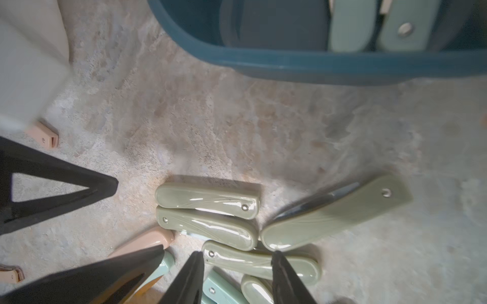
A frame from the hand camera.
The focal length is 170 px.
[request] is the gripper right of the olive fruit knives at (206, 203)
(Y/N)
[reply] Y
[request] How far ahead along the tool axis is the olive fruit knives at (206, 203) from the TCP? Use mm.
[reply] 61 mm
